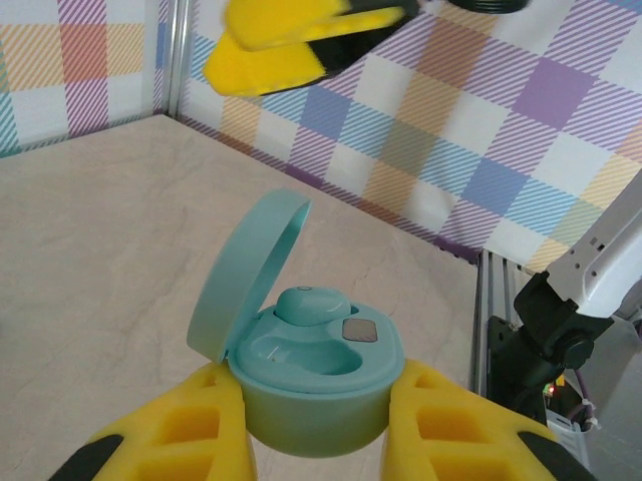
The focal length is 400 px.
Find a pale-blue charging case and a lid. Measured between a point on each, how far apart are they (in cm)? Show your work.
Pale-blue charging case: at (316, 387), depth: about 7.2 cm
Lid: at (246, 271), depth: about 7.9 cm
Gap in the image plane: about 2.5 cm
Depth gap = 7.9 - 7.2 = 0.7 cm
Total distance = sqrt(gap in the image plane^2 + depth gap^2) = sqrt(2.5^2 + 0.7^2) = 2.6 cm
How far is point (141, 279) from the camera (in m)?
0.460
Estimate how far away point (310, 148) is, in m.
0.826
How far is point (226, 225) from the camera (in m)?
0.590
